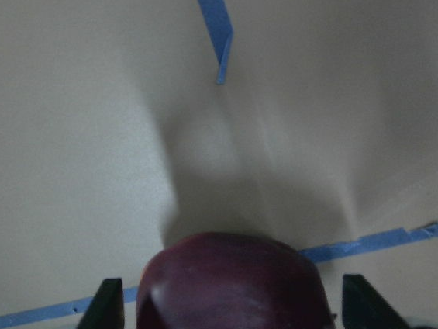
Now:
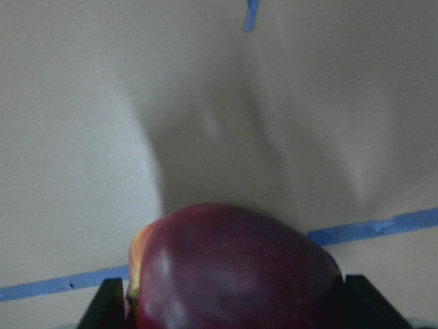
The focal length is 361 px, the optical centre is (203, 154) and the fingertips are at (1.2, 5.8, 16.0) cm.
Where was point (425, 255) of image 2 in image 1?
[392, 272]
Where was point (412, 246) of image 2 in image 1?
[378, 264]
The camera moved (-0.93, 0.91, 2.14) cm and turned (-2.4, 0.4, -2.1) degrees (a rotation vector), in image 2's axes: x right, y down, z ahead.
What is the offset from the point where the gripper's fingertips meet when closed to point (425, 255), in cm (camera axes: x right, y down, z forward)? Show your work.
Match in image 1: (392, 272)
Lens distortion: small
Without the rotation = (392, 272) rotated by (2.4, -0.4, 2.1) degrees = (382, 262)
Disparity in x = 382 − 425 = -43 px
Pixels from centre = 382 − 203 = 179 px
Depth = (focal length × move right − pixels from centre × move ahead) / disparity = (361 × (-0.93) − 179 × 2.14) / (-43) = (-335.73 − 383.06) / (-43) = -718.79 / (-43) = 16.7 cm
Right of the camera = (x − centre x) × depth / focal length = (425 − 203) × 16.7 / 361 = 10.3 cm
Down from the camera = (y − centre y) × depth / focal length = (255 − 154) × 16.7 / 361 = 4.7 cm
From the fingertips = (right, down, depth) − fingertips = (10.3, 4.7, 16.7) − (1.2, 5.8, 16.0) = (9.1, -1.1, 0.7) cm
Between the fingers? no
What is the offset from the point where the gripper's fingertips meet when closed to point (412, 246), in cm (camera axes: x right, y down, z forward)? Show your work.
Match in image 1: (378, 264)
Lens distortion: small
Without the rotation = (378, 264) rotated by (2.4, -0.4, 2.1) degrees = (369, 254)
Disparity in x = 369 − 412 = -43 px
Pixels from centre = 369 − 203 = 166 px
Depth = (focal length × move right − pixels from centre × move ahead) / disparity = (361 × (-0.93) − 166 × 2.14) / (-43) = (-335.73 − 355.24) / (-43) = -690.97 / (-43) = 16.1 cm
Right of the camera = (x − centre x) × depth / focal length = (412 − 203) × 16.1 / 361 = 9.3 cm
Down from the camera = (y − centre y) × depth / focal length = (246 − 154) × 16.1 / 361 = 4.1 cm
From the fingertips = (right, down, depth) − fingertips = (9.3, 4.1, 16.1) − (1.2, 5.8, 16.0) = (8.1, -1.7, 0.1) cm
Between the fingers? no
